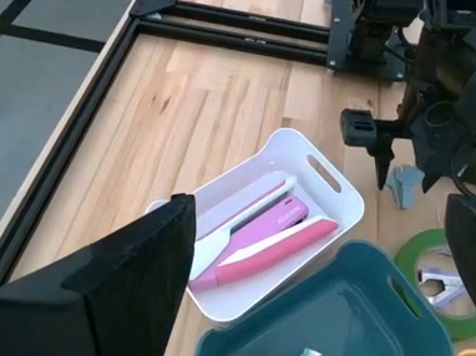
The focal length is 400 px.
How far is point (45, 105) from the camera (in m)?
1.560
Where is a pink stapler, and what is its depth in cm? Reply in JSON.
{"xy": [244, 247], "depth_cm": 42.9}
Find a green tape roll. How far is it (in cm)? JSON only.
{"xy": [464, 327], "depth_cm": 42.6}
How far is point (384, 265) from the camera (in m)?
0.398
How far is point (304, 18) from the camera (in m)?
0.711
